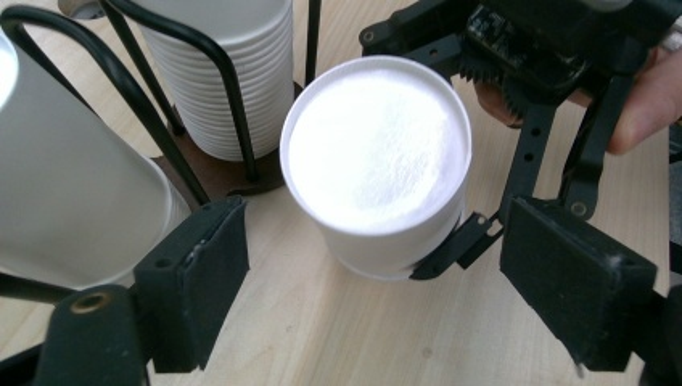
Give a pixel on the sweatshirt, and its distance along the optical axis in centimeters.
This photo doesn't show any sweatshirt.
What's the straight distance from the spot at pixel (388, 349) over to the spot at pixel (383, 41)? Report lengths in centimeters.
approximately 17.1 cm
what is distance of the spot at pixel (608, 232) to the camera
Report lengths in centimeters.
approximately 25.9 cm
